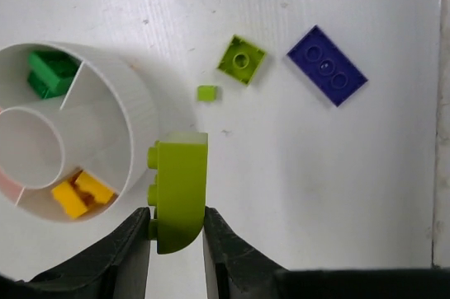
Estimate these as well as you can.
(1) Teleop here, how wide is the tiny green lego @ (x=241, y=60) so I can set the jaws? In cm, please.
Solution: Maybe 3.2 cm.
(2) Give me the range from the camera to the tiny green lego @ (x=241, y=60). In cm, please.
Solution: Maybe 28.4 cm.
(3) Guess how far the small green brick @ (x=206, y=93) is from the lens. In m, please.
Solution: 0.293 m.
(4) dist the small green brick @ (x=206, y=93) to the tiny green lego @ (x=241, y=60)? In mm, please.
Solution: I get 41 mm.
